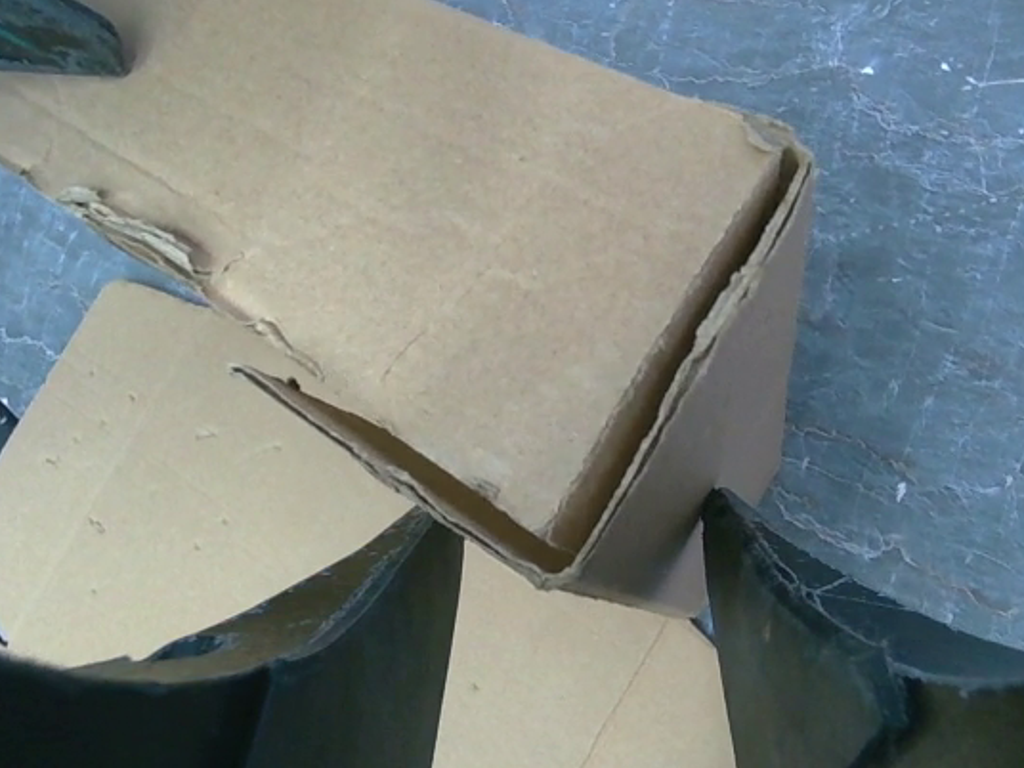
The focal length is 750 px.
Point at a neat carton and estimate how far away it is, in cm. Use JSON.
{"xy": [516, 258], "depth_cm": 10.2}
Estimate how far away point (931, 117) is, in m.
0.266
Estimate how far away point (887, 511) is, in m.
0.249
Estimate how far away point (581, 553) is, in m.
0.098
